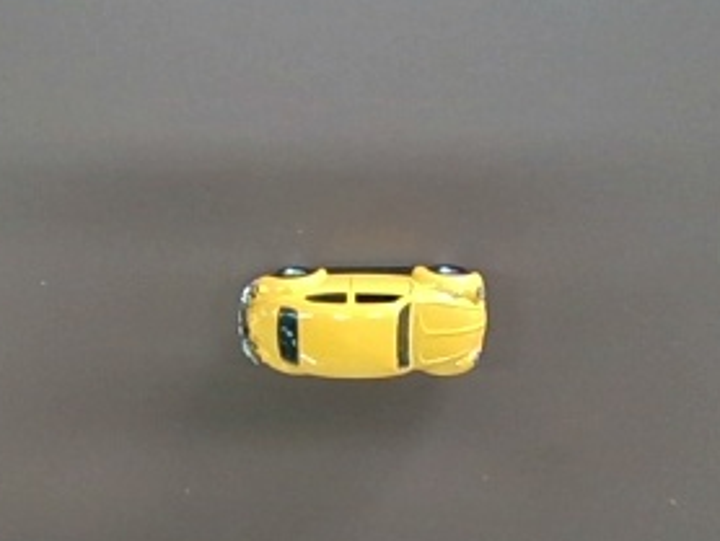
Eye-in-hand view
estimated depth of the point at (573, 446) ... 48.8 cm.
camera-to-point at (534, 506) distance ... 49.7 cm.
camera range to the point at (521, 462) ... 49.0 cm.
